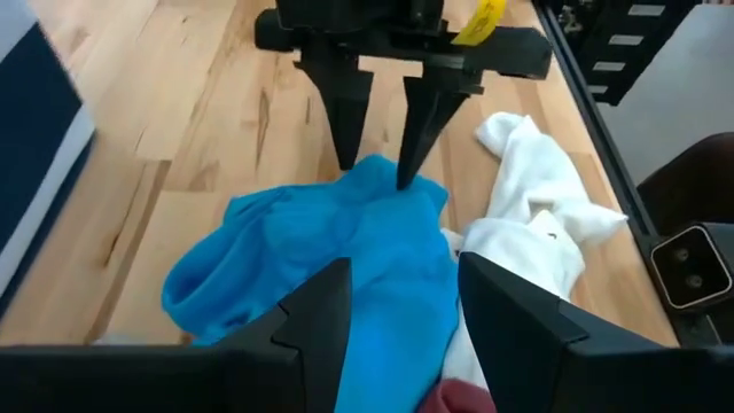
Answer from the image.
[request] If the white garment at (544, 218) slid sideways at a constant speed, which way, right or left, would get it out of the photo later?
[reply] left
[request] Which vertical edge of the picture, right or left, is furthest from the white garment at (544, 218)?
[reply] left
